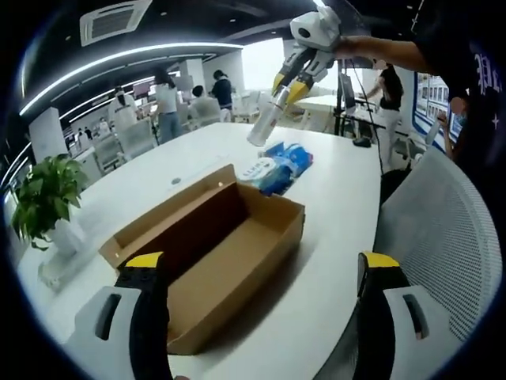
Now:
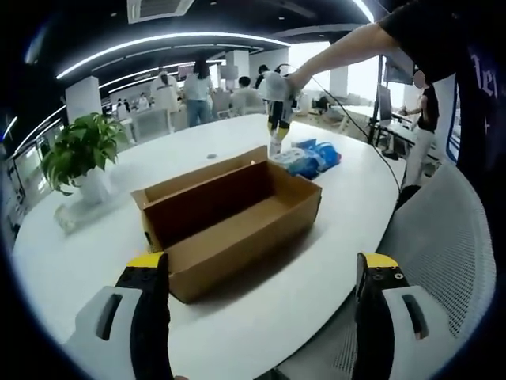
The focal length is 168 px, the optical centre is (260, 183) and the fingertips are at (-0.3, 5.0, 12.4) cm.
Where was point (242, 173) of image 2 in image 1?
[212, 201]
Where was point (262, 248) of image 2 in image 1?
[251, 288]
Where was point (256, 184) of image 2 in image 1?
[229, 209]
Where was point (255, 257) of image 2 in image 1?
[248, 298]
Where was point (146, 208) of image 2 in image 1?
[119, 265]
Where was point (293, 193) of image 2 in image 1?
[273, 214]
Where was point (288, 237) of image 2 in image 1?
[279, 266]
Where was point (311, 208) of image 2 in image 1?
[296, 230]
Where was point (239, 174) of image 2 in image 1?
[209, 203]
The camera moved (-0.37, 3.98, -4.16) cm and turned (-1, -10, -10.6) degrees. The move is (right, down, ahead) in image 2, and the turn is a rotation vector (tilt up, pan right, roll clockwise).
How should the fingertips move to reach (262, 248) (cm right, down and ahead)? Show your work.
Match in image 1: (251, 288)
Lens distortion: too large to triangulate
Depth by eye ≈ 23.7 cm
Right of the camera ≈ 0.3 cm
Down from the camera ≈ 9.6 cm
Offset = (right, down, depth) - fingertips = (0.3, 9.6, 23.7) - (-0.3, 5.0, 12.4) = (0.6, 4.6, 11.3) cm
Is that point where the fingertips would close? no
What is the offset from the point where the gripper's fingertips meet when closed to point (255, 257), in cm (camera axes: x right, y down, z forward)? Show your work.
Match in image 1: (248, 298)
Lens distortion: too large to triangulate
Depth by eye ≈ 24.0 cm
Right of the camera ≈ -0.7 cm
Down from the camera ≈ 11.4 cm
Offset = (right, down, depth) - fingertips = (-0.7, 11.4, 24.0) - (-0.3, 5.0, 12.4) = (-0.4, 6.4, 11.6) cm
Is that point where the fingertips would close? no
